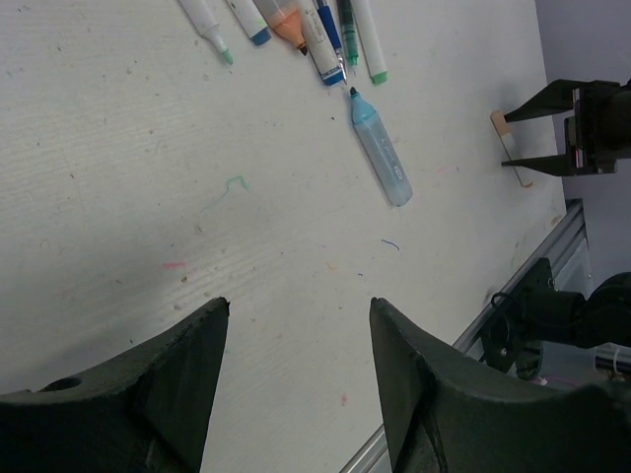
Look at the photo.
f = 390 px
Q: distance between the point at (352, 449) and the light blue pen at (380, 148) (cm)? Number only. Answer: 23.6
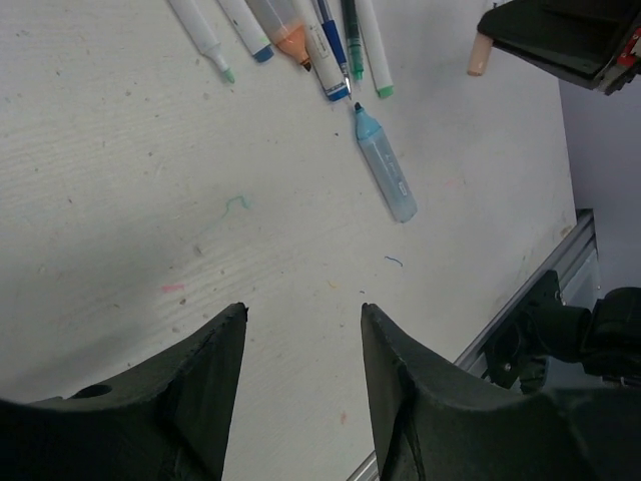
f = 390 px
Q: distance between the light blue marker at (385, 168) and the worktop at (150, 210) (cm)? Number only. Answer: 17.5
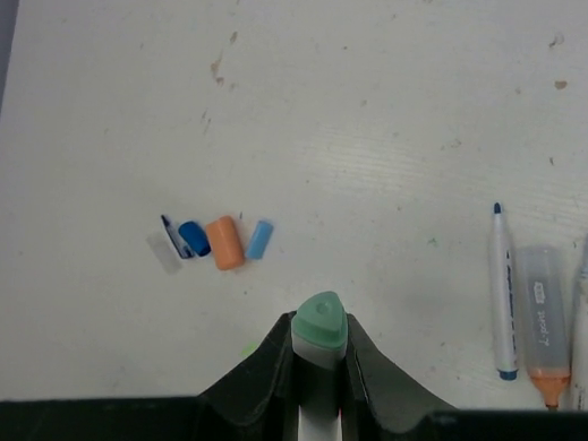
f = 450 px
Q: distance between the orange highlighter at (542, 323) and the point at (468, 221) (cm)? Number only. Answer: 7.8
